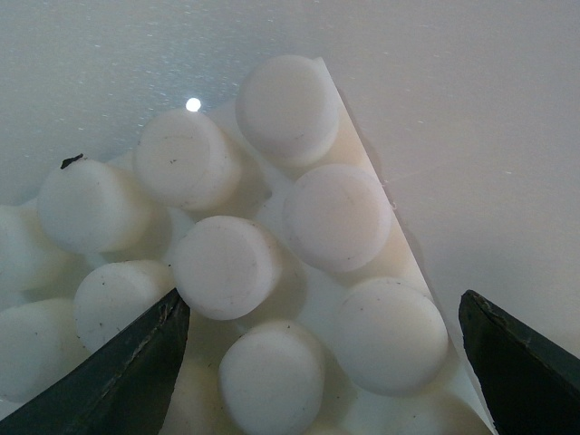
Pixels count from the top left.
Estimate depth: the spot at x=546, y=342. Report lengths in m. Reply in plain English.
Approximately 0.077 m.
The spot at x=456, y=282 from the spot at x=528, y=191, distance? Report lengths in m. Reply in plain English.
~0.035 m
distance camera the spot at x=439, y=200
Report lengths in m. Reply in plain English.
Close to 0.111 m.
How far away does the spot at x=528, y=191 sit from the point where this was shot? Report lengths in m. Reply in plain English.
0.107 m.
distance camera the spot at x=497, y=54
Report lengths in m. Reply in plain English.
Somewhere near 0.110 m.
please estimate depth for the spot at x=456, y=282
Report lengths in m. Reply in plain English.
Close to 0.108 m.
So is the spot at x=376, y=237 further from the camera than 0.21 m, would you say?
nope
Need depth of the spot at x=157, y=299 from the camera. Report lengths in m. Reply in plain English.
About 0.096 m from the camera.
